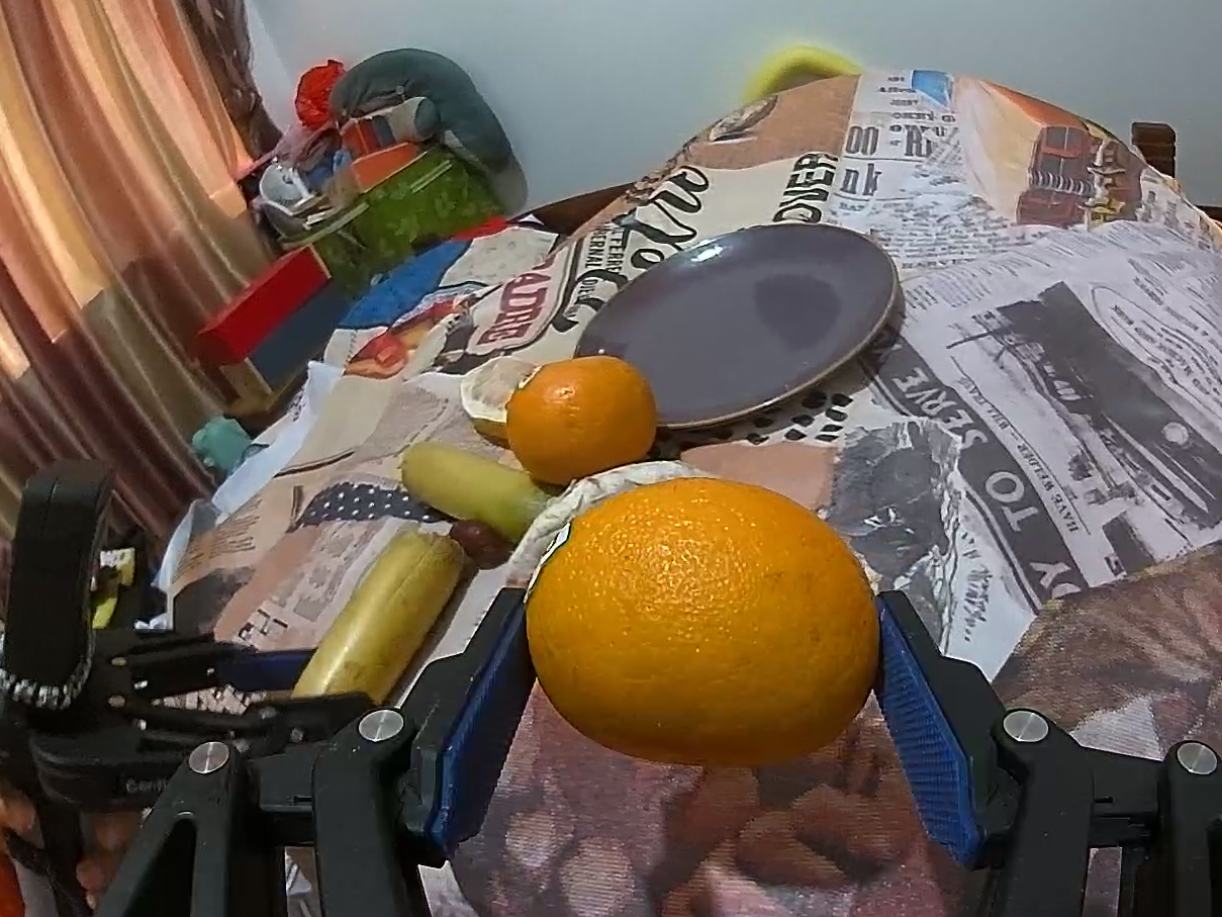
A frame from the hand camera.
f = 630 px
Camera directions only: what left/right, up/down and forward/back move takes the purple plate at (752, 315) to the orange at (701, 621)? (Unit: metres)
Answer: left by 0.033 m, down by 0.105 m and back by 0.285 m
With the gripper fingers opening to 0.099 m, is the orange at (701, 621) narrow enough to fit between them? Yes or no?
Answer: yes
